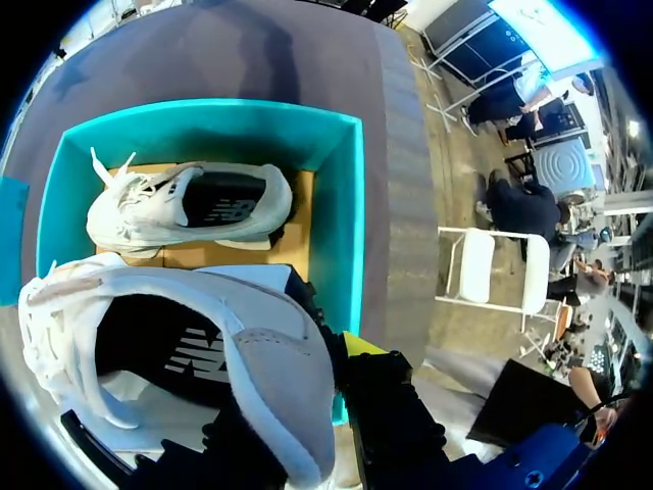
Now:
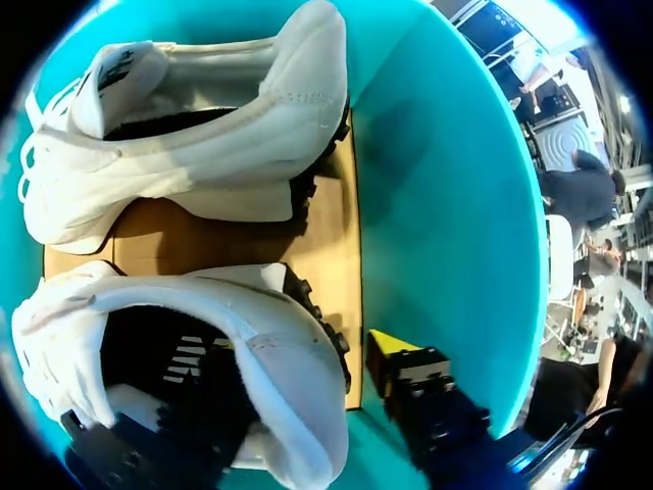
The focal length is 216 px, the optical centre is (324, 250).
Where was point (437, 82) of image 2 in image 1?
[342, 188]
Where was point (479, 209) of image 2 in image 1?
[341, 263]
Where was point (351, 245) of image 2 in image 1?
[303, 263]
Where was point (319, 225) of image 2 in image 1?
[286, 251]
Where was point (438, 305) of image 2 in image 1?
[329, 301]
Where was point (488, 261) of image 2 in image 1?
[340, 286]
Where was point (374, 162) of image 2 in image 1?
[318, 219]
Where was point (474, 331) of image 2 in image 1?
[337, 315]
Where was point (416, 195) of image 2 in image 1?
[327, 247]
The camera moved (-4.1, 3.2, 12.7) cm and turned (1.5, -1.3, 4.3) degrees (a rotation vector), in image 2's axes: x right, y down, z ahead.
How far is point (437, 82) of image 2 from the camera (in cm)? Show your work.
Match in image 1: (342, 188)
Lens distortion: too large to triangulate
Depth by eye: about 7.5 cm
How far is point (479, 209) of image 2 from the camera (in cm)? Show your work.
Match in image 1: (341, 263)
Lens distortion: too large to triangulate
Depth by eye: about 6.9 cm
